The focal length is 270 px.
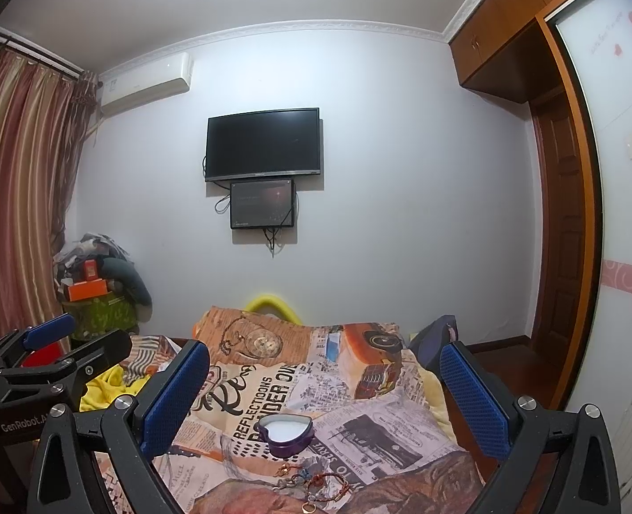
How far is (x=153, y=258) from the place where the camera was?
1713mm

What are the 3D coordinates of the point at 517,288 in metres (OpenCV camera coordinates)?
(1.598, 0.236, 1.731)

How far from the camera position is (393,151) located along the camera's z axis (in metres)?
1.639

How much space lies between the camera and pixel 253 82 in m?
1.594

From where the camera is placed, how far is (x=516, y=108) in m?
1.577

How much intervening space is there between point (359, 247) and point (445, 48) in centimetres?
180.4

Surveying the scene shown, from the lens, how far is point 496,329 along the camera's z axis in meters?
1.769

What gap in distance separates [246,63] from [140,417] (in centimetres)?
214.6

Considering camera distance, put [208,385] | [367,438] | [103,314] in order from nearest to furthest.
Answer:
[367,438], [208,385], [103,314]

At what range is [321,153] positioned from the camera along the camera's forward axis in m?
1.618

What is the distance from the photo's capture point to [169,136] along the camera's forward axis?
1.633 meters

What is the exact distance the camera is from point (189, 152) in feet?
5.401

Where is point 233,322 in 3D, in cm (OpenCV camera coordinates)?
(-29.9, 23.4, 93.3)

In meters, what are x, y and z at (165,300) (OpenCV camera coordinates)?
(-1.083, 0.304, 1.742)

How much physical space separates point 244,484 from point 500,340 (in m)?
2.210

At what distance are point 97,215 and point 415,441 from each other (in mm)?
2436

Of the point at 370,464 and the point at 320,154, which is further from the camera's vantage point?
the point at 320,154

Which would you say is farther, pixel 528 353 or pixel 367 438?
pixel 528 353

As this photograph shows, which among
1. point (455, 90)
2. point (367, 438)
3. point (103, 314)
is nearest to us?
point (367, 438)

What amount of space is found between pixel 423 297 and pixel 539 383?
106.9 cm

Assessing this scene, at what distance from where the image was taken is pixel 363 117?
63.73 inches

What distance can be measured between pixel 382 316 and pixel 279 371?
1.225m
